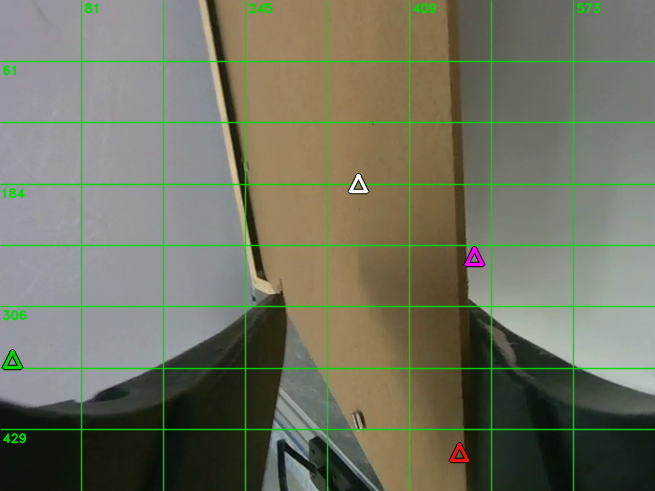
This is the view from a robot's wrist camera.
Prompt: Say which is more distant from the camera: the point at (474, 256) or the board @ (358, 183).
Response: point at (474, 256)

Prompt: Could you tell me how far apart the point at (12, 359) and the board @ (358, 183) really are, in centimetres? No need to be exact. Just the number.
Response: 52

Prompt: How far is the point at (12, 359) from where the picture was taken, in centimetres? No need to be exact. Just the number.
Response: 51

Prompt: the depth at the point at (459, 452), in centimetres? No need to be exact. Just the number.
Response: 12

